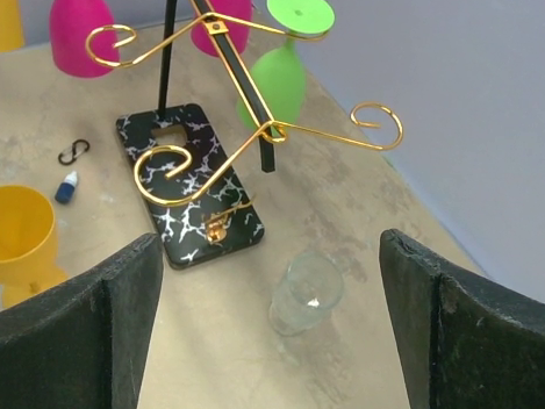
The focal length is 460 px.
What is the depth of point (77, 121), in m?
0.70
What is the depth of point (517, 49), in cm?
58.5
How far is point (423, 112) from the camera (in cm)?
73.6
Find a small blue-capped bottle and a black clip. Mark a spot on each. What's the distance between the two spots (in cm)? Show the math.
Small blue-capped bottle: at (67, 187), depth ~ 61.4 cm
Black clip: at (80, 146), depth ~ 67.3 cm
Gap across the image ~ 6.1 cm
Depth gap = 67.3 - 61.4 = 5.9 cm
Straight-line distance = sqrt(gap across the image**2 + depth gap**2) = sqrt(6.1**2 + 5.9**2) = 8.5 cm
